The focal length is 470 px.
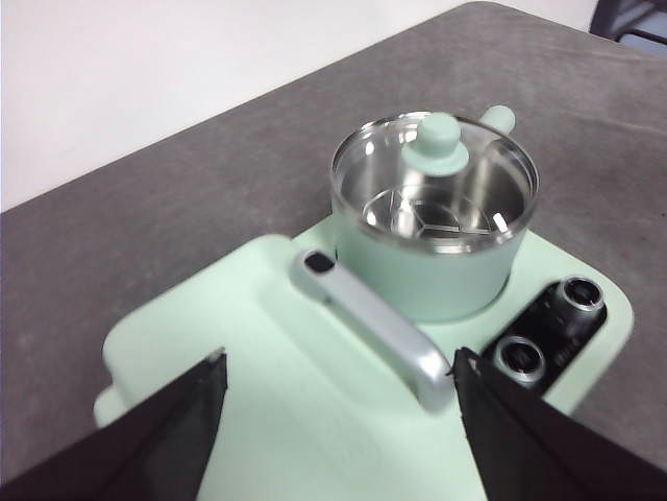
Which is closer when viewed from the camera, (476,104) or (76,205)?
(76,205)

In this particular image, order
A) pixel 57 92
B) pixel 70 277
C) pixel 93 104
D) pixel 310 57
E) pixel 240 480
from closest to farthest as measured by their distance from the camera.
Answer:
pixel 240 480
pixel 70 277
pixel 57 92
pixel 93 104
pixel 310 57

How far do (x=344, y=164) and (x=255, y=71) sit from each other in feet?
1.312

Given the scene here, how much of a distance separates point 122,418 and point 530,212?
0.308 meters

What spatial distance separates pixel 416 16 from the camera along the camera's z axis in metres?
0.884

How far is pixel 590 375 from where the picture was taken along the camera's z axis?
0.340 metres

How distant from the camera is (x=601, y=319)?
36.6cm

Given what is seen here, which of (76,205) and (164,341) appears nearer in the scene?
(164,341)

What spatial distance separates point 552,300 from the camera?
37.5 centimetres

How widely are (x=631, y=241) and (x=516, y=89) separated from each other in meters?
0.327

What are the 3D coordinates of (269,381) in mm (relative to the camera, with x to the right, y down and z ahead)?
(-48, 87, 315)

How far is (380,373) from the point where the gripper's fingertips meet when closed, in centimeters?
20.0

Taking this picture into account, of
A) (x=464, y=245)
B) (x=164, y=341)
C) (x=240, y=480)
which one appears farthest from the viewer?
(x=164, y=341)

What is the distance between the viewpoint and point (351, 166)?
38.5 cm

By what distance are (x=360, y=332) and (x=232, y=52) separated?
1.630 feet

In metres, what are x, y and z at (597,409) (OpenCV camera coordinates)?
(0.208, 0.129, 0.386)

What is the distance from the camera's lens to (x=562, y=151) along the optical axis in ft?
2.044

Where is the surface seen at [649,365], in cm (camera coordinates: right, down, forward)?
(26.7, 9.9, 41.1)

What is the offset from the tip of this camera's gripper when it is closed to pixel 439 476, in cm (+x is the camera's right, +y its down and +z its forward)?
(5.5, 9.9, 14.9)

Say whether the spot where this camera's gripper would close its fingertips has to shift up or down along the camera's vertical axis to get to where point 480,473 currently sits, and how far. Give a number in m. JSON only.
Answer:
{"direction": "down", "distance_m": 0.019}

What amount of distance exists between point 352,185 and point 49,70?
386 mm

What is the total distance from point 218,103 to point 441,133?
1.500ft

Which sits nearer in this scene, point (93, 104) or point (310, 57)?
point (93, 104)

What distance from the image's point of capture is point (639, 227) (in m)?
0.526

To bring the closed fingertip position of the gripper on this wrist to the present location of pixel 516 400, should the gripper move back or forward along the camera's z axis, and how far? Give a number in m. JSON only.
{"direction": "back", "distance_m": 0.032}

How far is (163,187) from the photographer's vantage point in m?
0.592

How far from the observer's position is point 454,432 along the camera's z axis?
0.944ft
